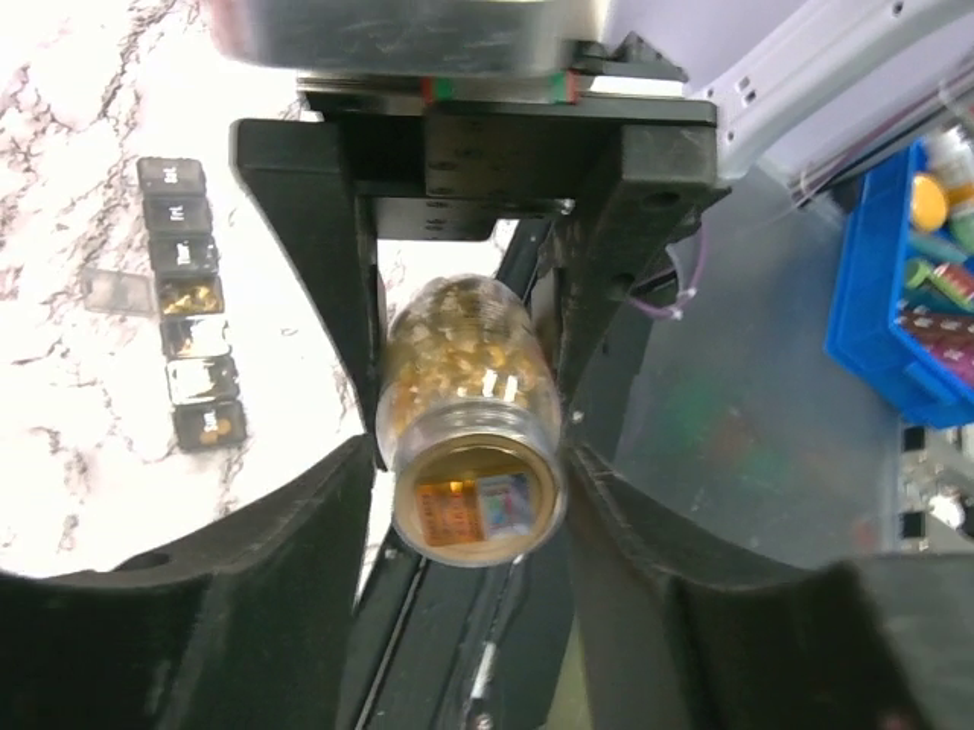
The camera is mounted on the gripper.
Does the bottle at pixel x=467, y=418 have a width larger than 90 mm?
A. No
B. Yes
A
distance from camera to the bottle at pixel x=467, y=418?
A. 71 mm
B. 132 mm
B
